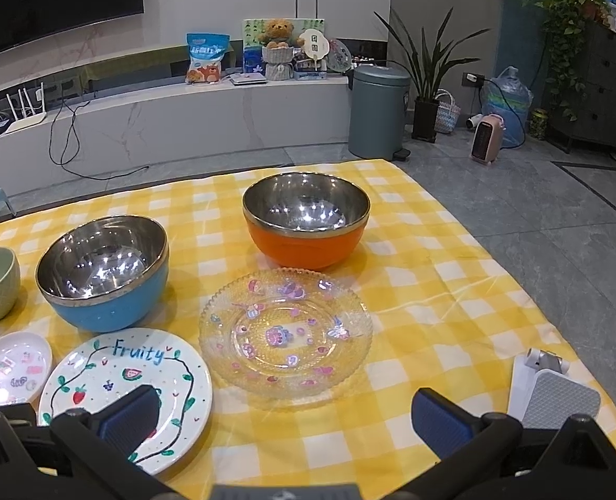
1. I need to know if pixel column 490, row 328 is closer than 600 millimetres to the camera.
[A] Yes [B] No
A
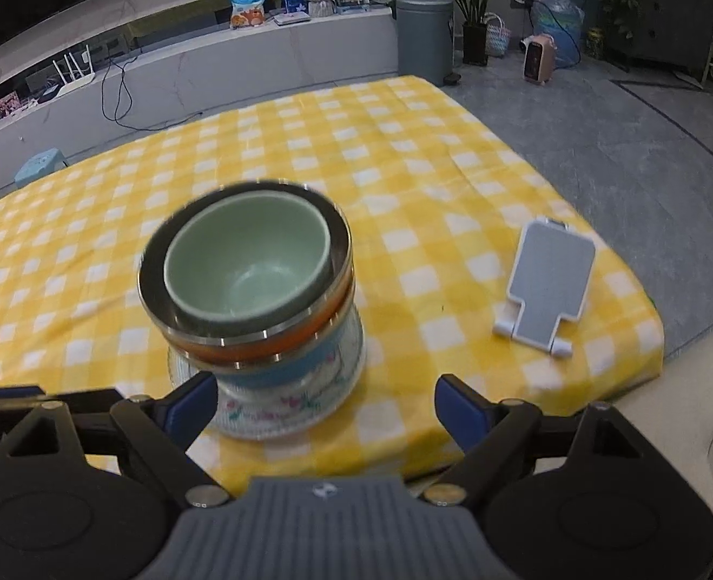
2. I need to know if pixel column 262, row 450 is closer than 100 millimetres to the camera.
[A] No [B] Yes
A
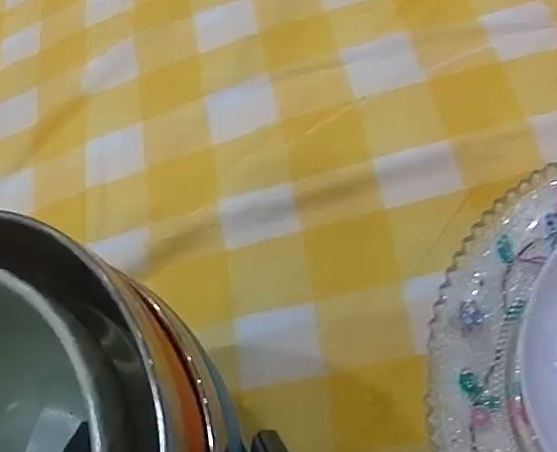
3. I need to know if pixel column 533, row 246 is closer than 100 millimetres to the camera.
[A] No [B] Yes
A
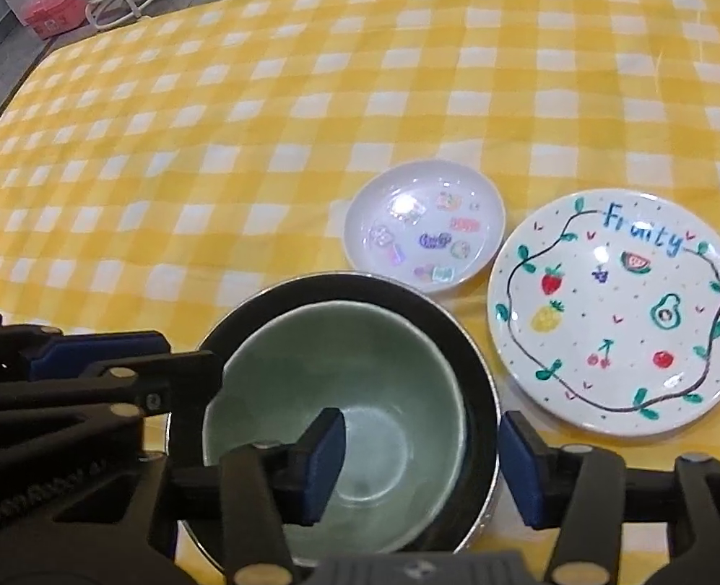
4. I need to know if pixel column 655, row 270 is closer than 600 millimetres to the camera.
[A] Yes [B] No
A
